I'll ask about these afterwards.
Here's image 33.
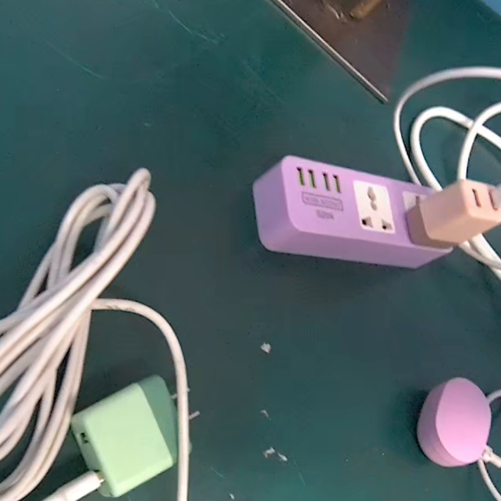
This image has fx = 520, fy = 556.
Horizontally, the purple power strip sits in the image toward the right.
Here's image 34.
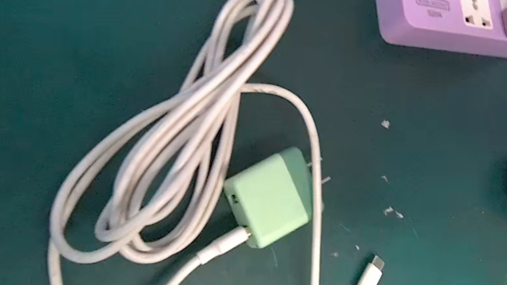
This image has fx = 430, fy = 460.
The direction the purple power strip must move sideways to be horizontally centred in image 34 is left.
